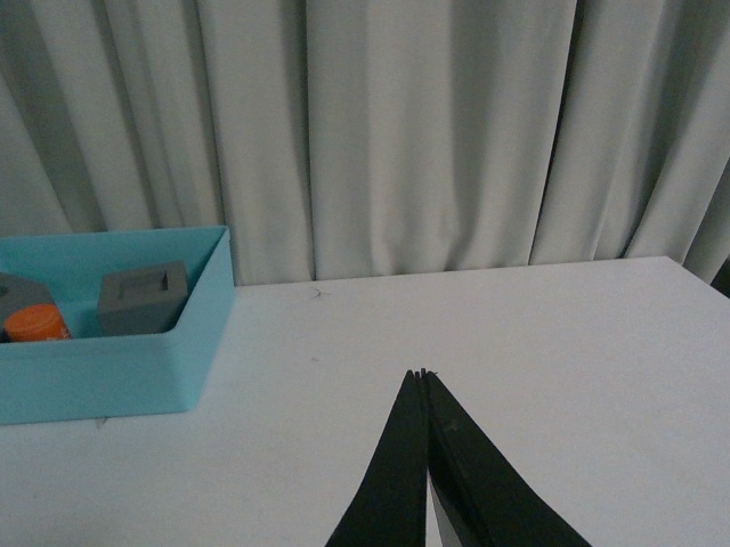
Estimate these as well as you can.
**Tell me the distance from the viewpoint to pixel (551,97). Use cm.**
53.9 centimeters

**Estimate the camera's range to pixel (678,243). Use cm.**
69.7 centimeters

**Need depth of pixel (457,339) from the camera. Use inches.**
21.4 inches

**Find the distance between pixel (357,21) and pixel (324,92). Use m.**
0.082 meters

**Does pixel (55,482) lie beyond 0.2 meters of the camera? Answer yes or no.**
yes

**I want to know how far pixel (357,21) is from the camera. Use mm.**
476 millimeters

